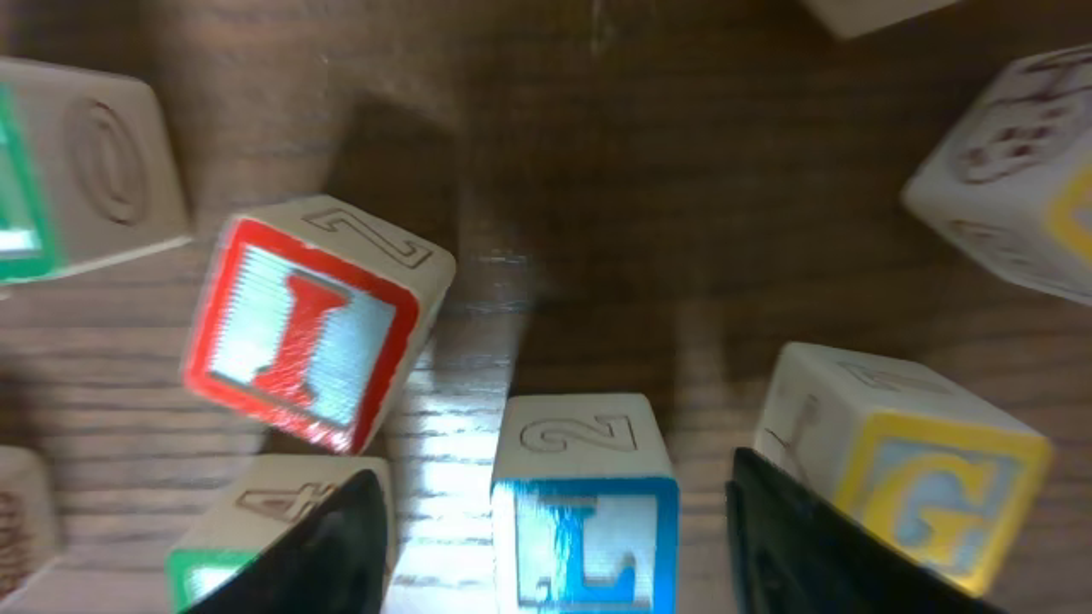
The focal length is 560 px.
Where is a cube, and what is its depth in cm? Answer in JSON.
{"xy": [586, 488], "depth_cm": 8.8}
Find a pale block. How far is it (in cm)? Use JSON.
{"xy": [92, 205], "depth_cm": 8.8}
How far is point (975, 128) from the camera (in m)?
0.092
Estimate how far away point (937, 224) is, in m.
0.099
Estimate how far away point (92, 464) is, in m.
0.125
